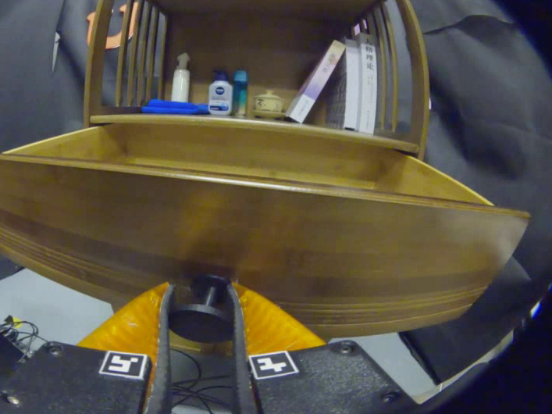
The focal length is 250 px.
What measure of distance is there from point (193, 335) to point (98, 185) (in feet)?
0.36

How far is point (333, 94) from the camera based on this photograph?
0.56 m

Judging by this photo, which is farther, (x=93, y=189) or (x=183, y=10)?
(x=183, y=10)

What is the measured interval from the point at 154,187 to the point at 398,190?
0.36 m

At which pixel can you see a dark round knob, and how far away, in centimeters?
[201, 317], 10.7 centimeters

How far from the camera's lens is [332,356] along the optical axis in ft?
0.23

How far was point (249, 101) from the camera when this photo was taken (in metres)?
0.62

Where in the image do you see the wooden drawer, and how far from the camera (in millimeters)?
(245, 231), 132 millimeters

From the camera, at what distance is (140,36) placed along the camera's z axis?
386 mm

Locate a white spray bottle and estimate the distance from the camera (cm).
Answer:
[181, 79], 53.4 cm

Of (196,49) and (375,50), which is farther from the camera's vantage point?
(196,49)

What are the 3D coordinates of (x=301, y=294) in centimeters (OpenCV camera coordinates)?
(2.0, 6.6, 15.8)

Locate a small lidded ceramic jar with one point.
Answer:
(268, 105)

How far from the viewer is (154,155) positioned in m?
0.41

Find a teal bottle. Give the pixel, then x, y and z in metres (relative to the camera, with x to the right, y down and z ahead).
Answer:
(240, 93), at (-0.078, -0.335, 0.585)

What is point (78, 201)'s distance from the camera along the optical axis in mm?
116

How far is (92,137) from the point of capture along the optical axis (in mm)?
296

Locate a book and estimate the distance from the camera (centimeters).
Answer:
[315,83], 46.1 centimeters

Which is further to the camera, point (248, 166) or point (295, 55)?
point (295, 55)

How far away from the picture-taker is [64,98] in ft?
2.44

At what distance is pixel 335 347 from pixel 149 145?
0.45 metres

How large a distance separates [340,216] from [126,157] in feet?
1.42

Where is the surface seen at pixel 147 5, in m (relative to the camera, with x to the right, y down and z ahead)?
(-0.262, -0.572, 0.356)
